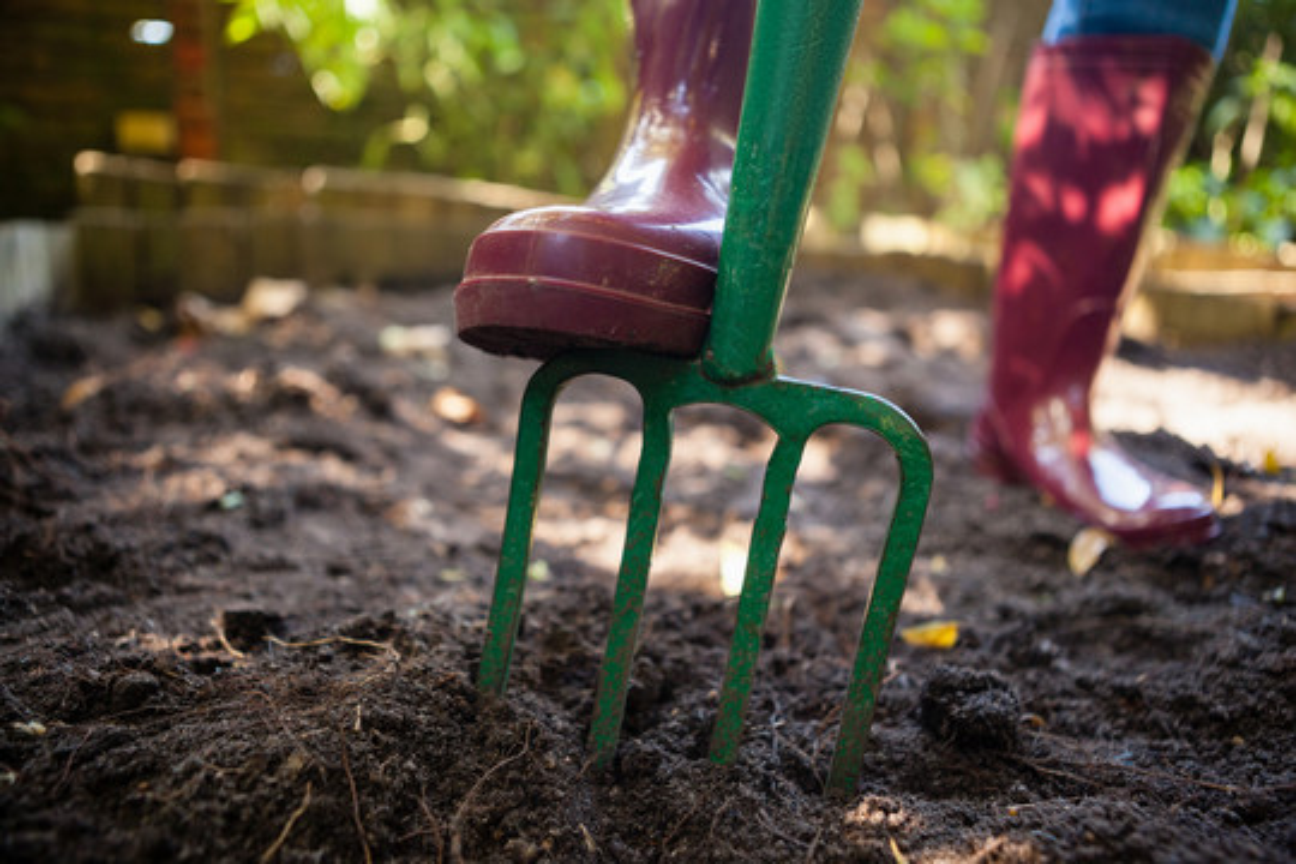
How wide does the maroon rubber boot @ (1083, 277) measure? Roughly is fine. 94 mm
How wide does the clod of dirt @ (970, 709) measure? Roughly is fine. 48 mm
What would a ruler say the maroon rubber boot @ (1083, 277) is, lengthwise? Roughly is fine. 346 mm
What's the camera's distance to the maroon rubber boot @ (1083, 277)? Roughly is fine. 842 mm
